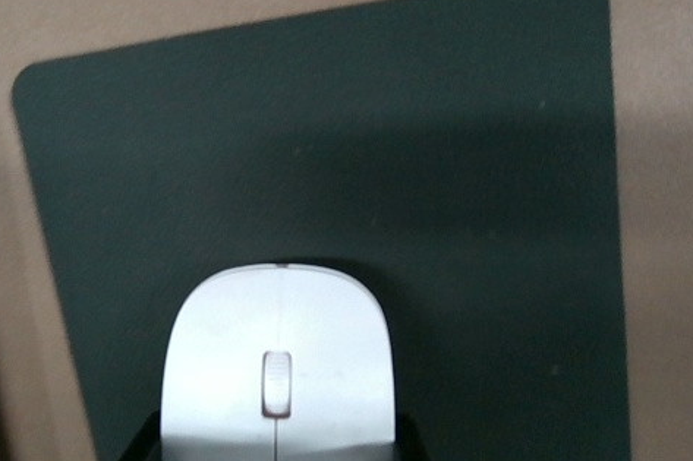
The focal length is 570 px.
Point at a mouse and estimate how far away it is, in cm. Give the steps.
Pixel: (277, 414)
Endpoints: (161, 427), (393, 427)
Apparent span = 393 - 161 = 232 px
Physical span: about 5.6 cm
Distance = focal length * physical span / apparent span = 570 * 5.6 / 232 = 13.8 cm
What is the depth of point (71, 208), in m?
0.17
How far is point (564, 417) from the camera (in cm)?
16.4
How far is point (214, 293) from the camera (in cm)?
14.2
